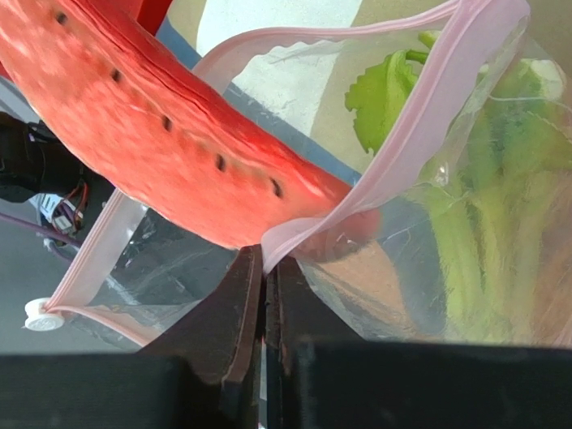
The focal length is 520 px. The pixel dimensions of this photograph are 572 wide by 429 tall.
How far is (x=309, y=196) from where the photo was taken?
0.140 m

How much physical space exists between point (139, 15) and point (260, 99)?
0.742ft

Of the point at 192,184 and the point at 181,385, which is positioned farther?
the point at 192,184

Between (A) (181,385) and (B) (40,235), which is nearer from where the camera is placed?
(A) (181,385)

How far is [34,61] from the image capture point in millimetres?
159

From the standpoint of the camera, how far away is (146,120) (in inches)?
6.08

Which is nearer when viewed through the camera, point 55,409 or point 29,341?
point 55,409

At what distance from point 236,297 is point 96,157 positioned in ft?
0.324

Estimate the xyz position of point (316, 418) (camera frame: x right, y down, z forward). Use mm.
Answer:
(2, 12, 32)

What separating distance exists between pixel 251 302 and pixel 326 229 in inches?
1.42

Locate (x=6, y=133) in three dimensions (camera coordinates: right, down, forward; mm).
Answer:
(-297, -86, 538)

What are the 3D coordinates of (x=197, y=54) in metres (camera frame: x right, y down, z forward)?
(-0.071, -0.128, 0.413)

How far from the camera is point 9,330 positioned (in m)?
0.739

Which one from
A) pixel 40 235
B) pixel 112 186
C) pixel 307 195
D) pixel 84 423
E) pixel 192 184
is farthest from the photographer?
pixel 40 235

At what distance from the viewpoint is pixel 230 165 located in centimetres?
14.7

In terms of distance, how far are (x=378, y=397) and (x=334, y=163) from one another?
307 mm

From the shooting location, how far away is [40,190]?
0.607 metres

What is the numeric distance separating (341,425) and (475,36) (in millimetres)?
121

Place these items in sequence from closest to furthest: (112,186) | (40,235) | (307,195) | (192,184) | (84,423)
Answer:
1. (84,423)
2. (307,195)
3. (192,184)
4. (112,186)
5. (40,235)

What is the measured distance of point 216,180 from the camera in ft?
0.505

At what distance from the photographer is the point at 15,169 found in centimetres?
53.8

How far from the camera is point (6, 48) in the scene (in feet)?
0.523

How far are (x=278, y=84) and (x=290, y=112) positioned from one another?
0.065ft
